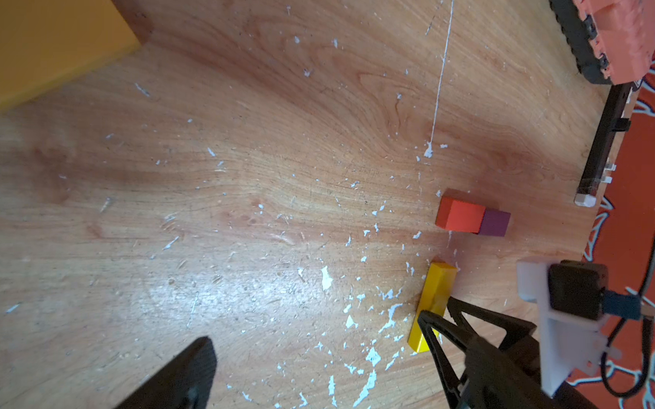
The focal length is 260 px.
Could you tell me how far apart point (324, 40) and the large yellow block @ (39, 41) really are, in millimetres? 129 millimetres
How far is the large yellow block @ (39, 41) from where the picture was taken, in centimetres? 10.0 centimetres
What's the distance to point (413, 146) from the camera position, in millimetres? 221 millimetres
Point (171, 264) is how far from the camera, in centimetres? 15.1 centimetres
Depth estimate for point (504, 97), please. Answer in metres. 0.270 metres
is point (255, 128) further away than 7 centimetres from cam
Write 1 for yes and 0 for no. 1
